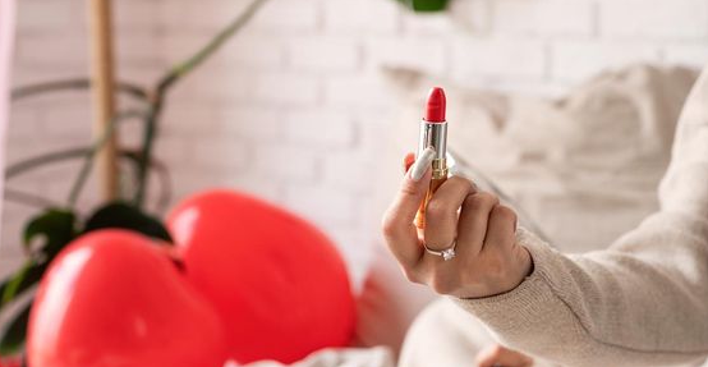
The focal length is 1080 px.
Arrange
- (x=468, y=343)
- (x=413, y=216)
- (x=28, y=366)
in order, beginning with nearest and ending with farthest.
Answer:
(x=413, y=216)
(x=468, y=343)
(x=28, y=366)

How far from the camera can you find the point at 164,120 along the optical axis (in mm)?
2513

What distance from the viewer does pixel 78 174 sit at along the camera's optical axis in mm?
2459

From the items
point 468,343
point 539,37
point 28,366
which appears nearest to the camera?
point 468,343

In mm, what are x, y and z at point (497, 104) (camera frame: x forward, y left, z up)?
(1601, -213, 118)

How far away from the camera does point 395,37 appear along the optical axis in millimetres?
2100

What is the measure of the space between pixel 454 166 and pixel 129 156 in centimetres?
139

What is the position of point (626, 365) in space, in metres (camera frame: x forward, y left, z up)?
(0.92, -0.24, -0.16)

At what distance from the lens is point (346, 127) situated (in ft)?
7.26

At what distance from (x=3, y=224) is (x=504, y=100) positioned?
129cm

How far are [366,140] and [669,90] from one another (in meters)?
0.85

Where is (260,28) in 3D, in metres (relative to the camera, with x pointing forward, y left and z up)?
(2.32, 0.20, 0.33)

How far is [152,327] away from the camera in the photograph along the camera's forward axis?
53.7 inches

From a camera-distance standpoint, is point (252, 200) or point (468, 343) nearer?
point (468, 343)

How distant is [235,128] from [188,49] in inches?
8.3

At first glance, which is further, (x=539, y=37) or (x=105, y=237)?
(x=539, y=37)

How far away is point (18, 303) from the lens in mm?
2413

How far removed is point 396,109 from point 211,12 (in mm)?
799

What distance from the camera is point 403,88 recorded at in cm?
173

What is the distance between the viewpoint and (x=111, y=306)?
1.35 metres

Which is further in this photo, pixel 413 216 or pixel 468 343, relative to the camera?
pixel 468 343

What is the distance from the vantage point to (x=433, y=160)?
2.23 ft

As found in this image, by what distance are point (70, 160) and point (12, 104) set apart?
185 millimetres
